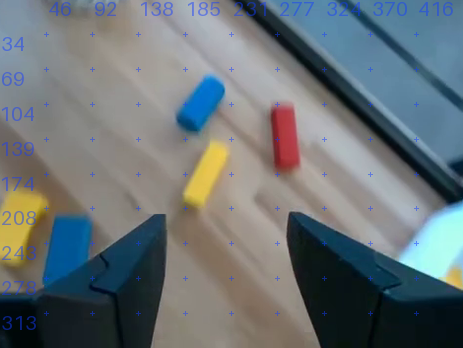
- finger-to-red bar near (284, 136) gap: 28.2 centimeters
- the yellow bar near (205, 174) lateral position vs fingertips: 0.4 centimeters left
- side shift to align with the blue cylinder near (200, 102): 0.9 centimeters left
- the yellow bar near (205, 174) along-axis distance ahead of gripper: 21.8 centimeters
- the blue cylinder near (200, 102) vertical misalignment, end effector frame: 0.3 centimeters up
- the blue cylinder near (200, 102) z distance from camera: 35.4 centimeters
